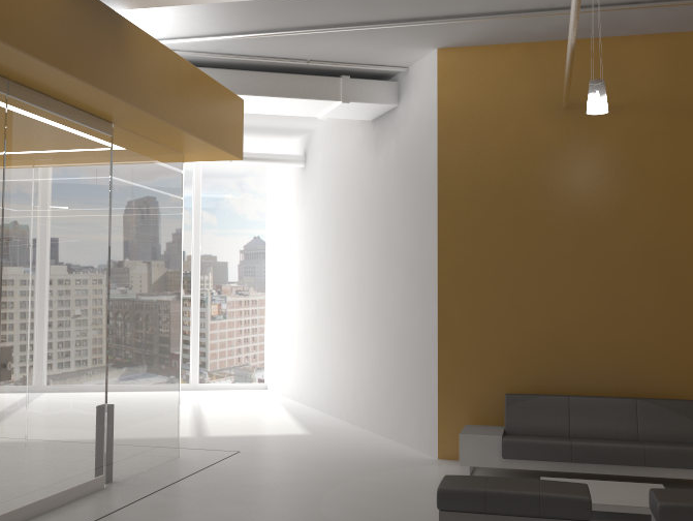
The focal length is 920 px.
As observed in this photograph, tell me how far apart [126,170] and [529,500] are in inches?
184

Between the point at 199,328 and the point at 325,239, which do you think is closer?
the point at 325,239

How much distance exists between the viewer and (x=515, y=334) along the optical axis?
9.93 metres

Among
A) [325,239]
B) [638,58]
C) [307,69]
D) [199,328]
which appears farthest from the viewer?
[199,328]

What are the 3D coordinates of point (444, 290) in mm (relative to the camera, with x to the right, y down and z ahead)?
(1061, 330, 10103)

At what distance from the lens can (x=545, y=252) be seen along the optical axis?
990cm

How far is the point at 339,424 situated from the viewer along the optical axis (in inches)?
502

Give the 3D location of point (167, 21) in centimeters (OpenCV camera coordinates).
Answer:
(-181, -242, 913)

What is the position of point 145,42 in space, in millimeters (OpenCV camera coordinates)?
(-1733, -1873, 7747)

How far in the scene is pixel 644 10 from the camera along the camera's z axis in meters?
9.03

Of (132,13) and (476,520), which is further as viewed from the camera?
(132,13)

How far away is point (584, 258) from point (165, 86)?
4698 mm

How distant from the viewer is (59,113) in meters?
7.28

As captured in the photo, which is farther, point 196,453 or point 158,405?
point 196,453

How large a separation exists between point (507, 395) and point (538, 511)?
3.37 meters

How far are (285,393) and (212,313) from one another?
7.51 ft

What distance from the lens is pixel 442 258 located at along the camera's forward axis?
10.1 m

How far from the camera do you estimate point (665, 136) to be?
31.9 ft

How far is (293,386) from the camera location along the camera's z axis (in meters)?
15.8

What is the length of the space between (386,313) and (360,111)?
102 inches

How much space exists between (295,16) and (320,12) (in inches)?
10.3

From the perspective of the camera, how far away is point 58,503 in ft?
23.8

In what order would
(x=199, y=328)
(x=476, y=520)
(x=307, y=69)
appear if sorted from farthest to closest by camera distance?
(x=199, y=328), (x=307, y=69), (x=476, y=520)
